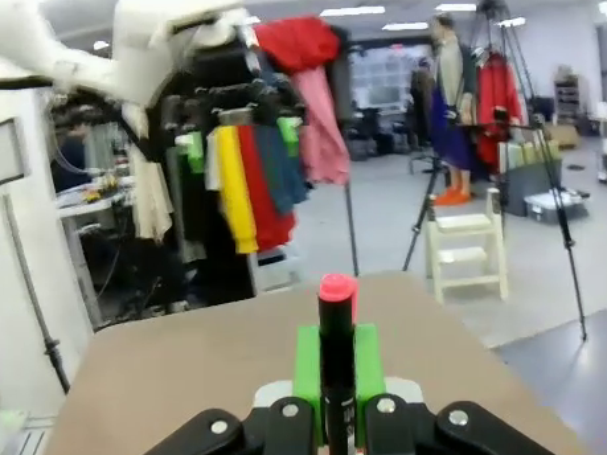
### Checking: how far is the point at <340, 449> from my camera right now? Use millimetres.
130 mm from the camera.

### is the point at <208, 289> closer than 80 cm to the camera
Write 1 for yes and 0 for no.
0

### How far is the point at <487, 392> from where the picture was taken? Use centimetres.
52.0 cm.

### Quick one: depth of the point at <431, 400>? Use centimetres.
About 52.8 cm.

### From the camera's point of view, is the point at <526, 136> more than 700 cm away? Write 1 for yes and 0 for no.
0

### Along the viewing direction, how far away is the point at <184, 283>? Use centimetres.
Somewhere near 314.5 cm.

